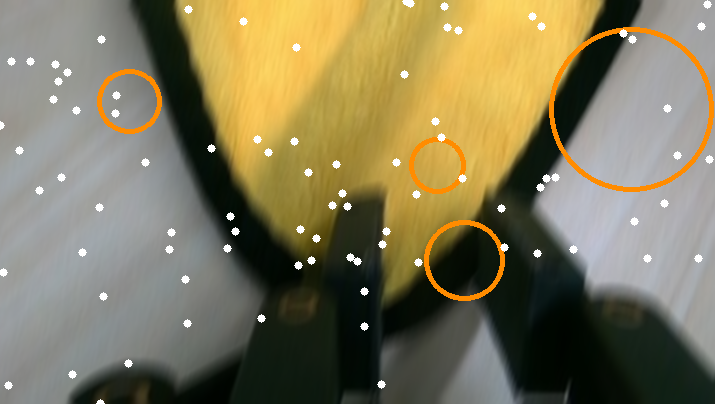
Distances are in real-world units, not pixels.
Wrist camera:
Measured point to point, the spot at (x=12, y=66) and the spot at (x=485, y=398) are 0.147 m apart.
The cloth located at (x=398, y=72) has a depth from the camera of 0.132 m.
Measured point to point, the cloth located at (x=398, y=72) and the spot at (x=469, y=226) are 0.048 m apart.
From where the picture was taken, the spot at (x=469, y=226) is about 0.121 m away.
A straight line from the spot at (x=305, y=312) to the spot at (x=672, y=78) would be 0.142 m long.
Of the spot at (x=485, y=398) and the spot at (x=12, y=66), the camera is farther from the spot at (x=12, y=66).
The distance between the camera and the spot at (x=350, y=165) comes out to 0.123 m.
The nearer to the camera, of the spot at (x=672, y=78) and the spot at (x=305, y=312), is the spot at (x=305, y=312).
